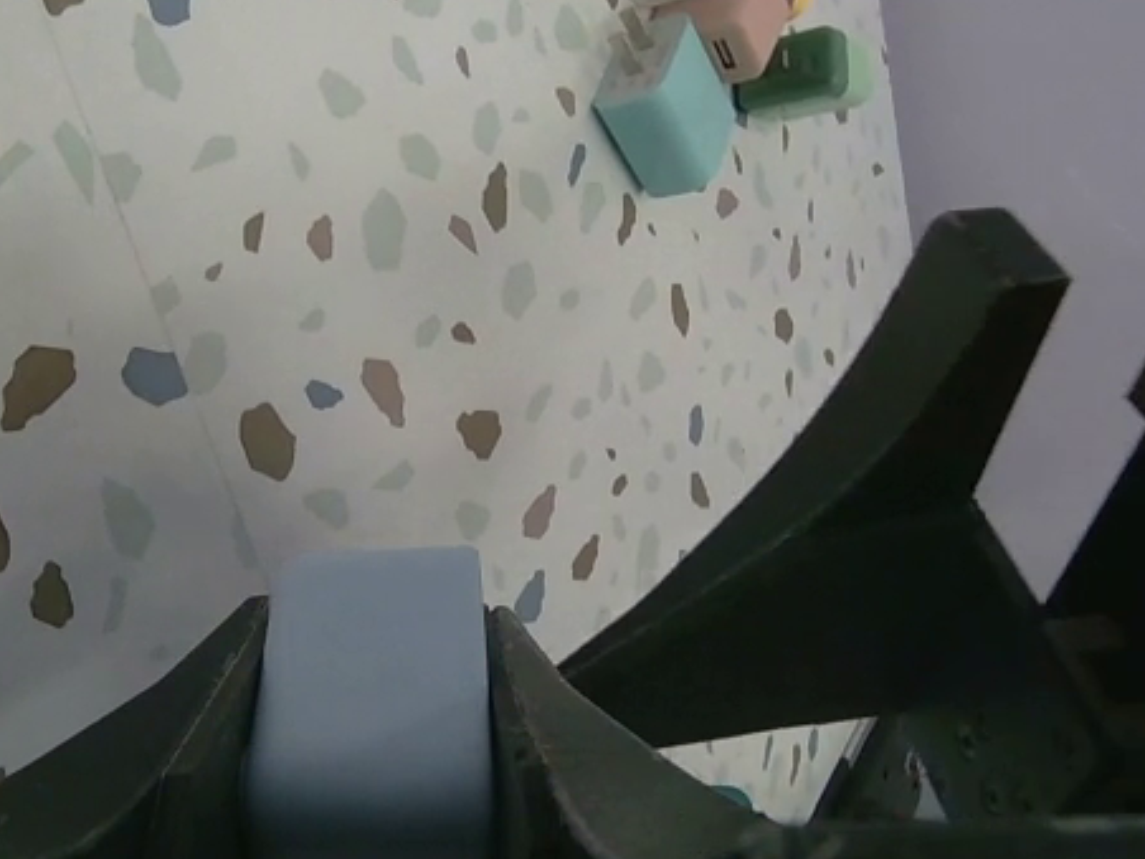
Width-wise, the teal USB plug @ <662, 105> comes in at 4.3 centimeters.
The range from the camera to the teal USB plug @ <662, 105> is 31.4 centimeters.
